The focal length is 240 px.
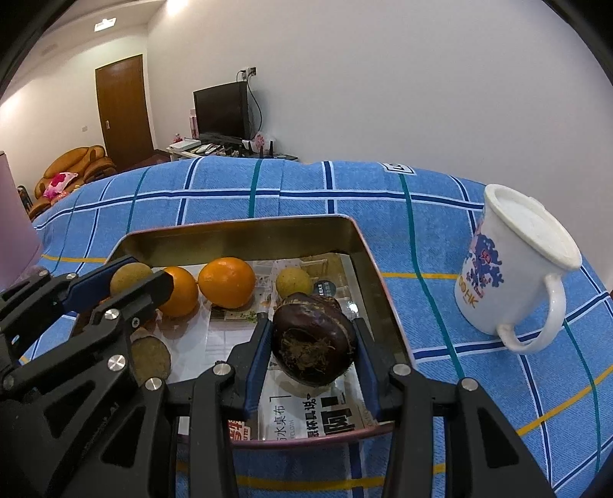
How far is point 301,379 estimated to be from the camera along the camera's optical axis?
101 millimetres

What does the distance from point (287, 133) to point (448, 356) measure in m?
1.545

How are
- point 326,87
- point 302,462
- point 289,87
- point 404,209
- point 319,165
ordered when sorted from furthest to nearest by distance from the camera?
1. point 289,87
2. point 326,87
3. point 319,165
4. point 404,209
5. point 302,462

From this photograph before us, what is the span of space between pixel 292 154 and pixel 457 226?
4.689 ft

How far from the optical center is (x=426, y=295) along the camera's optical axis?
0.181m

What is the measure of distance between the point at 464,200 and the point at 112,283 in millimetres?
316

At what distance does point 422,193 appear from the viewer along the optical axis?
0.701 feet

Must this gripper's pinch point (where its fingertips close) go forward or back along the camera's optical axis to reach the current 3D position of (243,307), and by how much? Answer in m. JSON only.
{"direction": "forward", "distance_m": 0.039}

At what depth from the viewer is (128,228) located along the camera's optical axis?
0.212 meters

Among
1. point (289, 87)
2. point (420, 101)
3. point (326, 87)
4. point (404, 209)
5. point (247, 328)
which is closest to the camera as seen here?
point (247, 328)

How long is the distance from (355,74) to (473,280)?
1202mm

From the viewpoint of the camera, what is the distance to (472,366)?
126 mm

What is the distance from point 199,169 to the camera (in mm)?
227

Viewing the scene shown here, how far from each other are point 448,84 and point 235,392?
1144mm

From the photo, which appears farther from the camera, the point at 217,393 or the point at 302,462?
the point at 302,462

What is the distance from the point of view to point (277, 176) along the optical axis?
0.743 feet

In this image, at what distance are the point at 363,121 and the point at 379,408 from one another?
1243mm

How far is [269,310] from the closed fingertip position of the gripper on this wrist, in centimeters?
4.8

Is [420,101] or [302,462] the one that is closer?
[302,462]

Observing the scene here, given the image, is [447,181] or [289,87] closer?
[447,181]

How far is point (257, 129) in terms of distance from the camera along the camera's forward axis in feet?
4.884

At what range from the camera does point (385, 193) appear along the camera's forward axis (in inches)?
8.42

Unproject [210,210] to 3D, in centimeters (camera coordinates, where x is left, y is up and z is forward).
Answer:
(9.8, 5.3, 21.5)

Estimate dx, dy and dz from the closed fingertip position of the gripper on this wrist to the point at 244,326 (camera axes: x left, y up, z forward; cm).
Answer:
(4.6, -0.7, 2.6)

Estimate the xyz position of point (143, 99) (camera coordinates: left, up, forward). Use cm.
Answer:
(284.4, 283.6, 250.9)

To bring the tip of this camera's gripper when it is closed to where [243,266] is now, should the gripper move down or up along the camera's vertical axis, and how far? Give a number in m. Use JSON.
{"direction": "up", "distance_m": 0.035}

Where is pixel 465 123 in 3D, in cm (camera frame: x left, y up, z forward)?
(-65.0, 58.5, 68.7)
